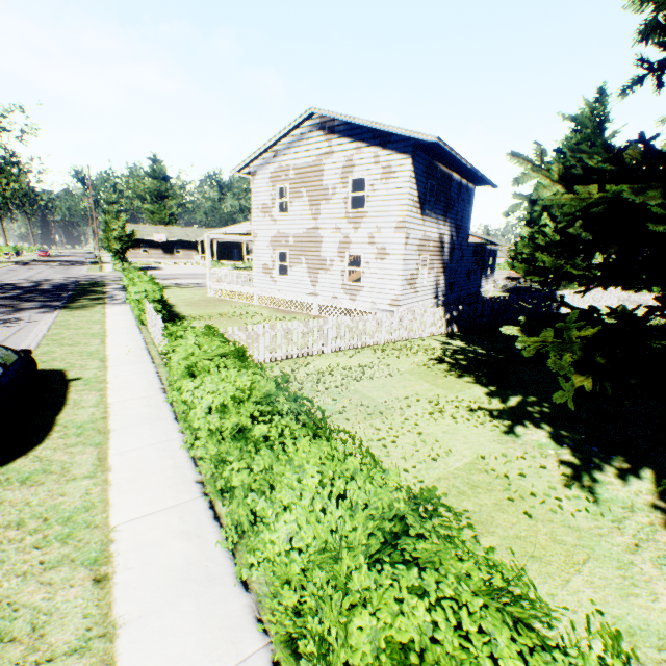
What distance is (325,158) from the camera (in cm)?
1659

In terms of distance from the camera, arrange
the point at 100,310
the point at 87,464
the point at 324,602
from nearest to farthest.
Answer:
the point at 324,602, the point at 87,464, the point at 100,310

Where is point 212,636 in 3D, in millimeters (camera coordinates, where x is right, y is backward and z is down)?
(-1094, -3031, 2761)

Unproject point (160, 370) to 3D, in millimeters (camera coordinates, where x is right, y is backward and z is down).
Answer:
(-4828, -9336, 1065)

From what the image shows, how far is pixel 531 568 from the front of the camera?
3.91 m

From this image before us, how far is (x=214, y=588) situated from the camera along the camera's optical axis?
346 cm

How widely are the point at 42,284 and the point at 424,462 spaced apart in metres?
34.2

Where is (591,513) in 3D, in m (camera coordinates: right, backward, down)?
(3.72, -4.79, 2.60)

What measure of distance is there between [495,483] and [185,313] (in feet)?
54.8

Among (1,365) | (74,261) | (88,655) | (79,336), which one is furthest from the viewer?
(74,261)

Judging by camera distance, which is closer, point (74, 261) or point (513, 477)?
point (513, 477)

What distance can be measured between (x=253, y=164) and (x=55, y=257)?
79.0 m

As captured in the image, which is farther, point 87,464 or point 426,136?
point 426,136

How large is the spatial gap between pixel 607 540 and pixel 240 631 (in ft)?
15.1

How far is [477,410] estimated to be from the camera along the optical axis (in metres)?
7.87

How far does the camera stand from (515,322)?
18828 millimetres

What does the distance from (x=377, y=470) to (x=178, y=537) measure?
287 centimetres

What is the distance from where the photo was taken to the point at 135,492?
4.75 m

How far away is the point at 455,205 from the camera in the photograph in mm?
19453

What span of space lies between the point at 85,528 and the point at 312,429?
319cm

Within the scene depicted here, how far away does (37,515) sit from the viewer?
14.0ft

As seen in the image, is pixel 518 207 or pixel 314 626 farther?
pixel 518 207

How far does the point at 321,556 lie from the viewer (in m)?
2.09
